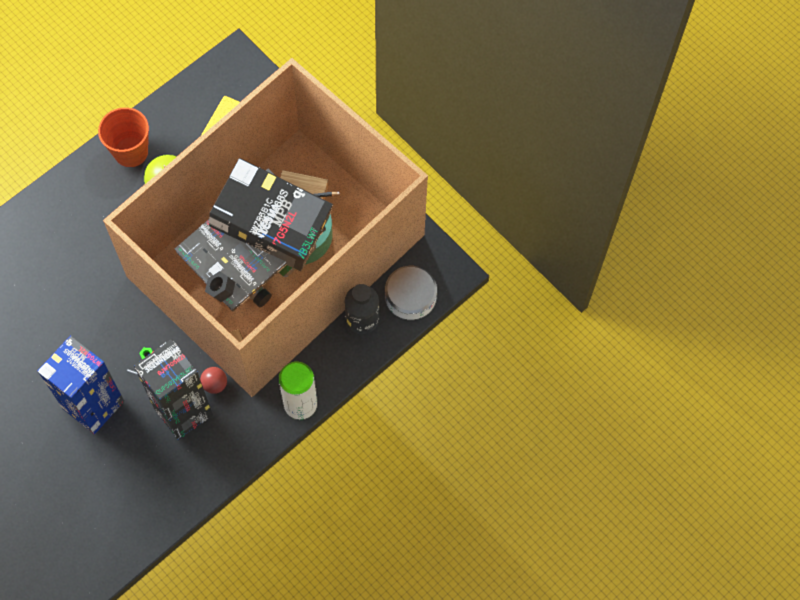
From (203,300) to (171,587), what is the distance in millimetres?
807

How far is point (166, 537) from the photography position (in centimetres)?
225.9

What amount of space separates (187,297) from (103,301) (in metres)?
0.290

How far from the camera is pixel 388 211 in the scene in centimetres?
222.9

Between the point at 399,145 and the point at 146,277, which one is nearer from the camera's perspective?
the point at 146,277

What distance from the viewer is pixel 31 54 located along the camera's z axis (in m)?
3.412

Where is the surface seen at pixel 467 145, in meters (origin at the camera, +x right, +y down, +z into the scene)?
(0.141, -0.324, 3.060)

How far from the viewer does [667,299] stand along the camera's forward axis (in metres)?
3.197

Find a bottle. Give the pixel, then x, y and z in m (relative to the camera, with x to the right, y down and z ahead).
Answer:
(362, 309), at (-0.059, 0.015, 2.308)

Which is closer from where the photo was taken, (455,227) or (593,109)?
(593,109)

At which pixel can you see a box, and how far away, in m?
[174,389], 2.132 m

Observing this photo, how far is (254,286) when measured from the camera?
2257 mm

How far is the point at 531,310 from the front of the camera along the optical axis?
125.35 inches

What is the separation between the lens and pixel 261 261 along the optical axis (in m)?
2.268

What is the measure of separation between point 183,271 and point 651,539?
1.176 meters

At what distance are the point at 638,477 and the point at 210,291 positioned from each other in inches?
47.16

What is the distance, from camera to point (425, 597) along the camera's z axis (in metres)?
2.947

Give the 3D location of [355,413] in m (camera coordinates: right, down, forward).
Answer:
(-0.094, 0.240, 3.091)

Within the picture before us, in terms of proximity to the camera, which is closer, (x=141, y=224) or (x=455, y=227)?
(x=141, y=224)
